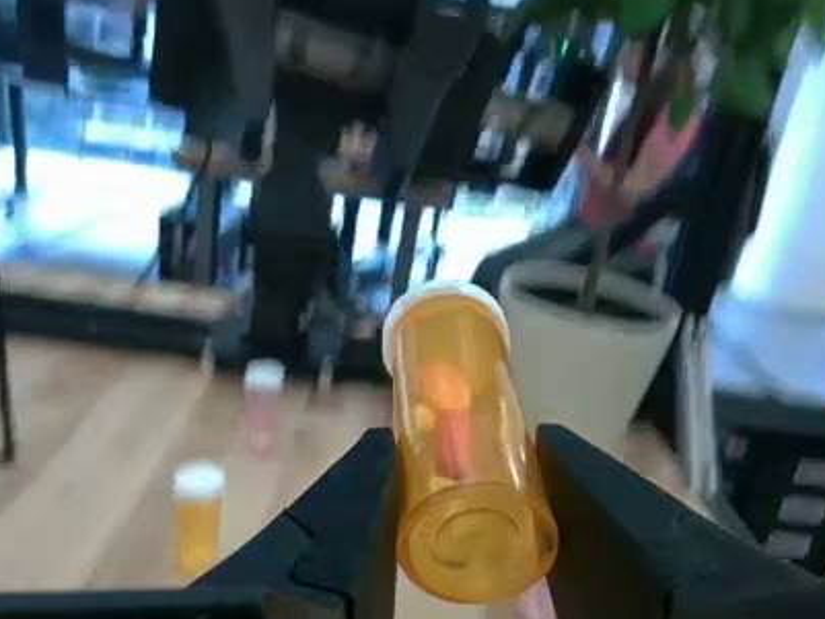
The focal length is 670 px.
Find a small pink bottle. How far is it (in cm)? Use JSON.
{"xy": [262, 379], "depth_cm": 47.4}
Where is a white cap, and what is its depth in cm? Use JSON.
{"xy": [198, 478], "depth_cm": 35.1}
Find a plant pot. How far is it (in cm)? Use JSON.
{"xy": [587, 356], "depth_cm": 46.1}
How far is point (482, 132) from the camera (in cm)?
22.4
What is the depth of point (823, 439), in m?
0.630
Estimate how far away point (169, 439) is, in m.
0.493
